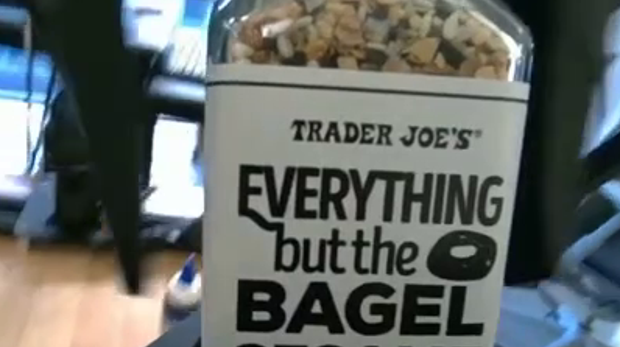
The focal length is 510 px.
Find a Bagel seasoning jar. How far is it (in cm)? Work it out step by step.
Location: (365, 108)
Edges: (204, 240), (507, 244)
Size in the image = sqrt((507 - 204)**2 + (244 - 240)**2) = 303 px
Real size ~ 4.2 cm
Distance = focal length * real size / size in the image = 510 * 4.2 / 303 = 7.1 cm
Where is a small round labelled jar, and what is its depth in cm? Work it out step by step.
Location: (404, 17)
Edges: (216, 5), (522, 23)
Size in the image = sqrt((522 - 216)**2 + (23 - 5)**2) = 307 px
Real size ~ 4.1 cm
Distance = focal length * real size / size in the image = 510 * 4.1 / 307 = 6.8 cm
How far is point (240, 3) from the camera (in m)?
0.065
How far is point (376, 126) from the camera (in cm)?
6.5
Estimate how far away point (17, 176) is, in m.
0.705
